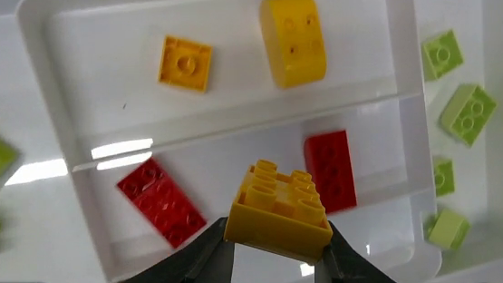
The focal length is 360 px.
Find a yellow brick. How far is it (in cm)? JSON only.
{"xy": [288, 16], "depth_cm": 23.7}
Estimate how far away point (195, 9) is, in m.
0.256
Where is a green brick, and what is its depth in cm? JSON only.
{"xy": [469, 109], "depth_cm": 31.4}
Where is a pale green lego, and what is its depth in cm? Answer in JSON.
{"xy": [448, 231], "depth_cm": 32.1}
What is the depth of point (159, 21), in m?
0.251
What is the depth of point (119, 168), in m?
0.261
